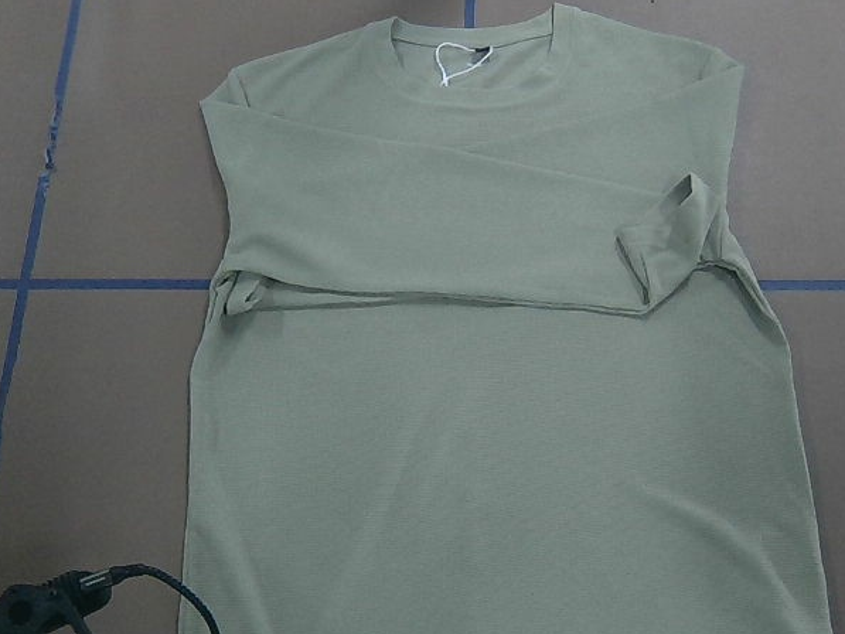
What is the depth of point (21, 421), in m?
0.851
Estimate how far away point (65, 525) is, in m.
0.820
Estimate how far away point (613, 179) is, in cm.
93.5
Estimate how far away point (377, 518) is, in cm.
81.8
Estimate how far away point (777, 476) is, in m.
0.831
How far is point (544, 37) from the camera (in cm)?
99.4
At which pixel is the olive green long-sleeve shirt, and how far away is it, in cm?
(556, 479), 83.5 cm
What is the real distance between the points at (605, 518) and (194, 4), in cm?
67.2
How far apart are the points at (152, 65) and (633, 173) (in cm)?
48.8
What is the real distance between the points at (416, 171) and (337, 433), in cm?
26.5
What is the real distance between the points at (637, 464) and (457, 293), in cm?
22.0
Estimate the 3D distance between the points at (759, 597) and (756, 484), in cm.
9.7
